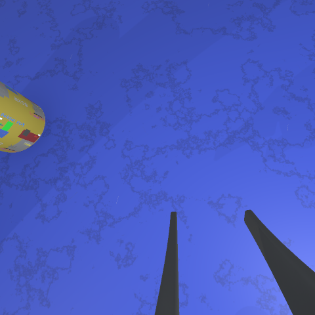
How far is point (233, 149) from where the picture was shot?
19.1 cm

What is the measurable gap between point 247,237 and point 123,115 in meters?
0.211

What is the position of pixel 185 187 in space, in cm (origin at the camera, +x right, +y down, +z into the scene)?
(3.5, 3.5, 19.0)

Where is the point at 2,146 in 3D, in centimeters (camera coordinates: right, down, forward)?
(-17.6, -1.3, 20.8)

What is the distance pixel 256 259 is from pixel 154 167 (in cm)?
14.9

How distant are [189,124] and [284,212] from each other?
149 millimetres

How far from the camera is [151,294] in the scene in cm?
17.0

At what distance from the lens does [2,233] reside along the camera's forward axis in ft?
0.693

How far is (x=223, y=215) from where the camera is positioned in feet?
0.577

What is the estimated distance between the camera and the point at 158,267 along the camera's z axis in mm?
175

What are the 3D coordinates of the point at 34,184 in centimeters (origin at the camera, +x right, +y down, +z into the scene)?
(-15.0, 3.3, 22.0)

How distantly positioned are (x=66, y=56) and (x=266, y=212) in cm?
34.9

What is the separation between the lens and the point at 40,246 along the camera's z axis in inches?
7.89

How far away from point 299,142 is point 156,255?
0.702 ft

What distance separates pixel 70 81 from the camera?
25.0cm

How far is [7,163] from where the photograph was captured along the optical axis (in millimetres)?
233

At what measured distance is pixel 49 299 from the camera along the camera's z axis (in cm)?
18.5

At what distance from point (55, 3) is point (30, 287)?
414 millimetres

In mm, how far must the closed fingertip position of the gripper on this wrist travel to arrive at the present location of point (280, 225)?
100
